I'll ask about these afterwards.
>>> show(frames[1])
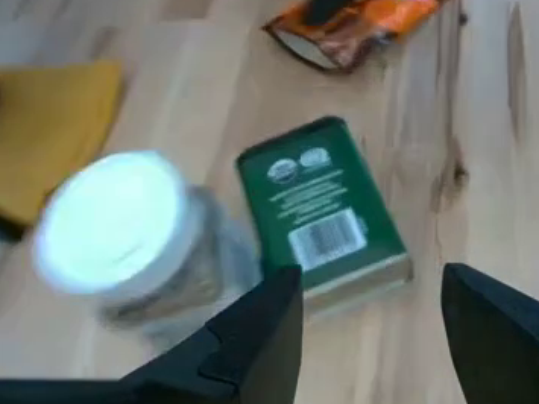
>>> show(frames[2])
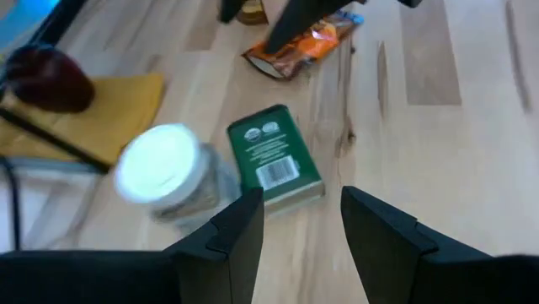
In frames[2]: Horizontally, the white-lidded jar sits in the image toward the left.
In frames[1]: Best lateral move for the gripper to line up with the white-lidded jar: left.
